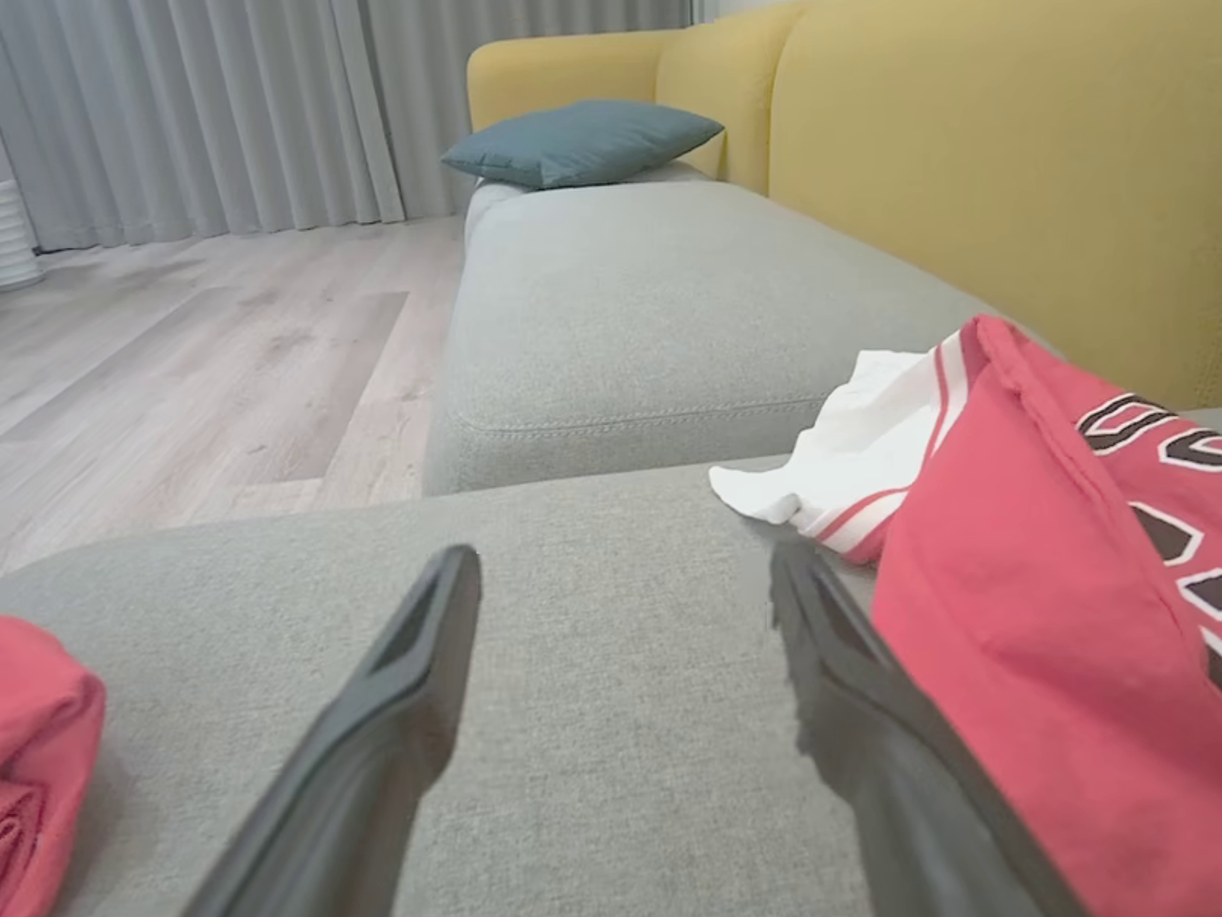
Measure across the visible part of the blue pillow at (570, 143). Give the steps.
Actual size ≈ 63.1 cm
Endpoints: (446, 153), (719, 132)
Apparent size = √((719 − 446)² + (153 − 132)²) = 274 px
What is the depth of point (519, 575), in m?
0.32
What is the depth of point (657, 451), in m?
0.56
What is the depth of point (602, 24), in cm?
322.5
